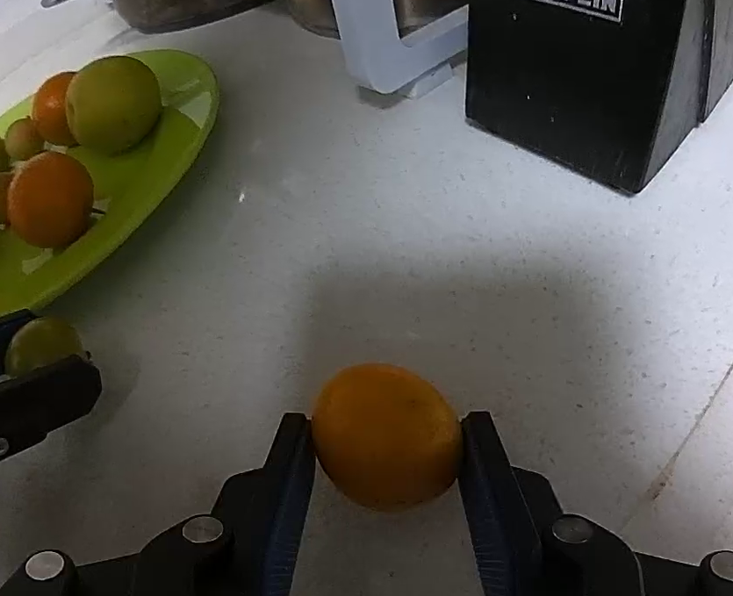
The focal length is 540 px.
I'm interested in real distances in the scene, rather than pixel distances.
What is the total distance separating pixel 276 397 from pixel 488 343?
6.4 centimetres

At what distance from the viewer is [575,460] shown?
12.9 cm

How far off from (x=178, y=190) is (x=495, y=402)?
0.165m

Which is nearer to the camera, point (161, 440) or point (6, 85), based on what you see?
point (161, 440)

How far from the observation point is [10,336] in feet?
0.485

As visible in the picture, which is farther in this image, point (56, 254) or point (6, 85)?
point (6, 85)

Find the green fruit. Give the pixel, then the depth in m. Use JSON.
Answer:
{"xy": [40, 342], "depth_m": 0.143}

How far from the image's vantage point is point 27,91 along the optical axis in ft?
1.203

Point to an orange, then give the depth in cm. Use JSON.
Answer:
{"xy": [385, 434], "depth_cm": 10.6}

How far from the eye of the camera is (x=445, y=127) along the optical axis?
0.221 m

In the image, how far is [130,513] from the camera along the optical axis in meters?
0.140

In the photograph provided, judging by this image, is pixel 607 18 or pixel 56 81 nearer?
pixel 607 18

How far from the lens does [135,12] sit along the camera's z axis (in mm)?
355

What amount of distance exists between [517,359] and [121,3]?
15.86 inches

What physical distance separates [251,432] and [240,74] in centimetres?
22.0

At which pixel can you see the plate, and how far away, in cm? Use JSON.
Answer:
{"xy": [184, 108], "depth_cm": 24.0}

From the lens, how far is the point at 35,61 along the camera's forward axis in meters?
0.414

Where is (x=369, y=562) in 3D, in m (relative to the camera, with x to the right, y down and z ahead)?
(0.000, 0.065, 0.123)

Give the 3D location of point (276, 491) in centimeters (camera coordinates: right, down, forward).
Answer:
(-1.6, 3.4, 9.1)

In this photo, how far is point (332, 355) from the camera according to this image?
0.532 ft
